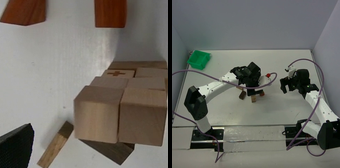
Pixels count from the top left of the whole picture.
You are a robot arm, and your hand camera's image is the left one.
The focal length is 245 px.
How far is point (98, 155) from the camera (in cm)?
32.4
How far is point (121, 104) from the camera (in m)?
0.158
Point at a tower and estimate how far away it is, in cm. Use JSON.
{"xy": [121, 112], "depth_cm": 16.0}
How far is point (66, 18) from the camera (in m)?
0.260
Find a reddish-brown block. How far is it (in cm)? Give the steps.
Pixel: (110, 7)
Endpoints: (94, 7), (127, 7)
Size in the image = 127 - 94 = 33 px
Physical size ≈ 3.1 cm
Distance from the camera = focal length · physical size / size in the image = 245 · 3.1 / 33 = 23.0 cm
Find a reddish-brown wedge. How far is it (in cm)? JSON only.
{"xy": [24, 1], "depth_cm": 23.9}
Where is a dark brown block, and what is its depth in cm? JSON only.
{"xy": [112, 151], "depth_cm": 28.3}
